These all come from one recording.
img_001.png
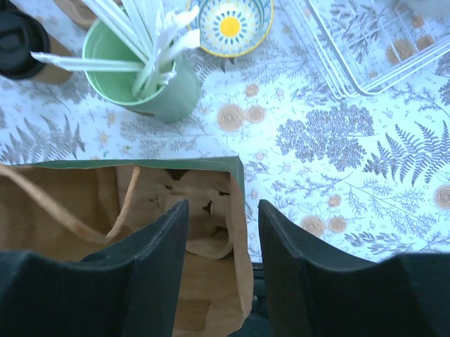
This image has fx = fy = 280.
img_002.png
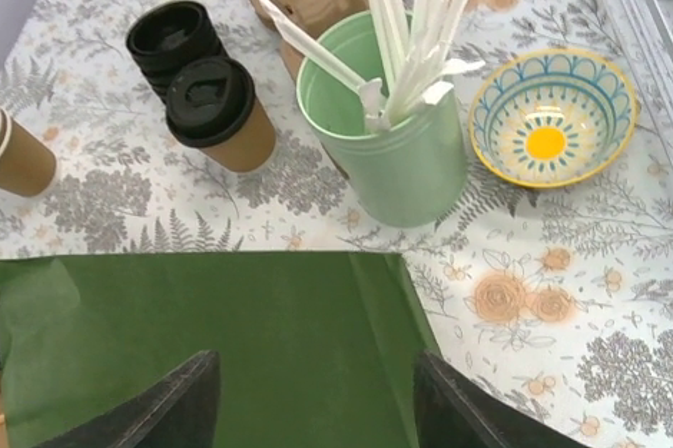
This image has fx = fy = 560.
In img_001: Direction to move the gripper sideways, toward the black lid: left.
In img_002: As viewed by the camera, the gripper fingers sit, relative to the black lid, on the right.
